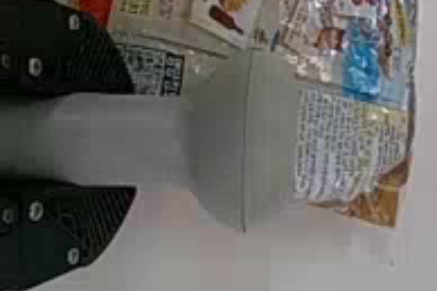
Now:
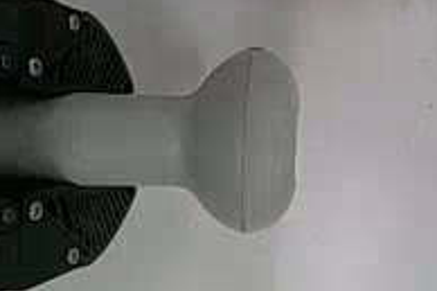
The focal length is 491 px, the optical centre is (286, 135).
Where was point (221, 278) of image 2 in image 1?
out of view
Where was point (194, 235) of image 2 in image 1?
out of view
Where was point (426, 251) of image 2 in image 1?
out of view
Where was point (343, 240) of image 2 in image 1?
out of view
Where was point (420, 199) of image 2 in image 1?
out of view
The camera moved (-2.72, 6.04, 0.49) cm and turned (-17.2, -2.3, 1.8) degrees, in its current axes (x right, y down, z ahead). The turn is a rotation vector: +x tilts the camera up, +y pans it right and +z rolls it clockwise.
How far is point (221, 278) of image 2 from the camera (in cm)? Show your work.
Match in image 1: out of view, so can't triangulate
Depth: about 26.9 cm
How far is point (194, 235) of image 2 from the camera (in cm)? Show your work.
Match in image 1: out of view, so can't triangulate
Depth: about 26.0 cm
